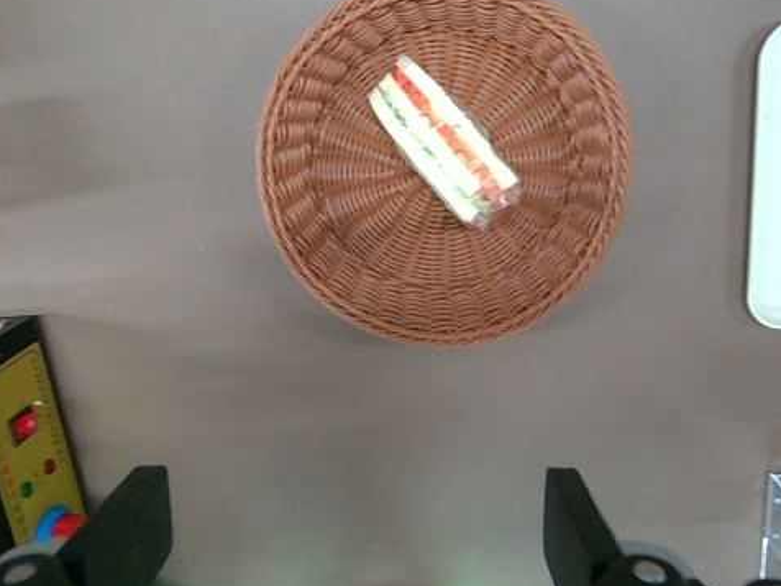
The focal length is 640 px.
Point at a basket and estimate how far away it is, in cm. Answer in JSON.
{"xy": [363, 232], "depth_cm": 55.9}
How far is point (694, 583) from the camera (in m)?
0.108
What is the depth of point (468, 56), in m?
0.510
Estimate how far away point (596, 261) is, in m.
0.514
